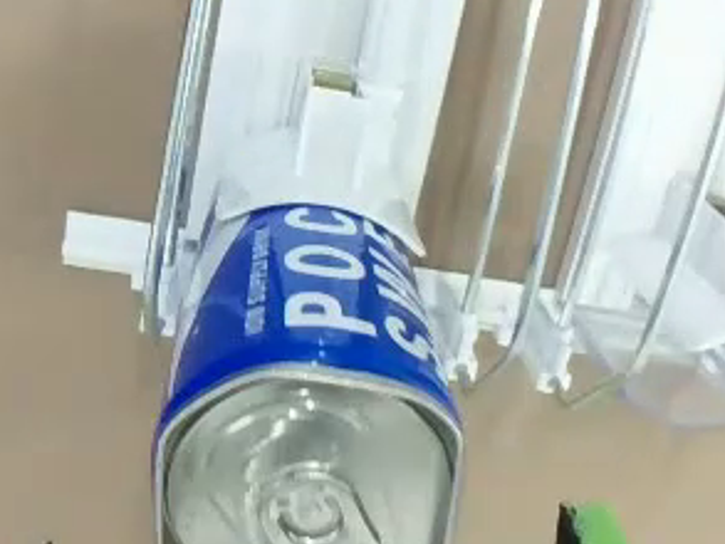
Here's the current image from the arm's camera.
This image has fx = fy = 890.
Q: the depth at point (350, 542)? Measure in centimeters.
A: roughly 13.7 cm
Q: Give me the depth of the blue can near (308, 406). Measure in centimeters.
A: roughly 12.9 cm
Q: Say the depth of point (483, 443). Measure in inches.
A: roughly 11.9 in
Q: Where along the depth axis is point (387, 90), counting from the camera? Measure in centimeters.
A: roughly 24.4 cm
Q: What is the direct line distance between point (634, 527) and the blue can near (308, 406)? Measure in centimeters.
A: roughly 23.8 cm
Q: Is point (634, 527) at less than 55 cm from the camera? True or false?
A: true
